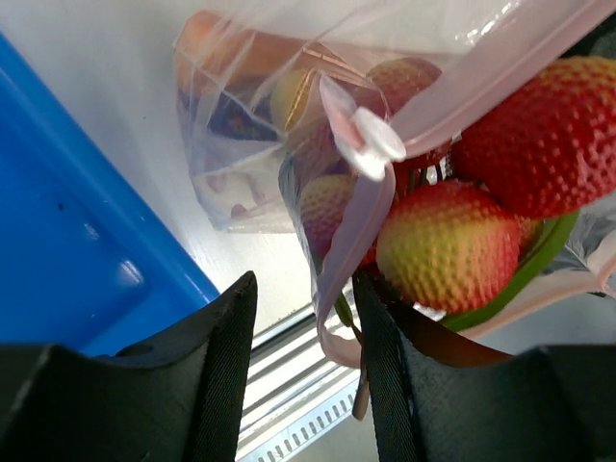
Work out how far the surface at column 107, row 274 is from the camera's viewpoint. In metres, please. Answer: 0.324 metres
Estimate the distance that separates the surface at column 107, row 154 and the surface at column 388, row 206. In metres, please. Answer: 0.291 metres
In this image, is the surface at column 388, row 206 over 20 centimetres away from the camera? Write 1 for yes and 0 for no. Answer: 0
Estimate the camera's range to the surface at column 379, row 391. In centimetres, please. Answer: 10.5 centimetres
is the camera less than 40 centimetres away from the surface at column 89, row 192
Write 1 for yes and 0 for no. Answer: 1
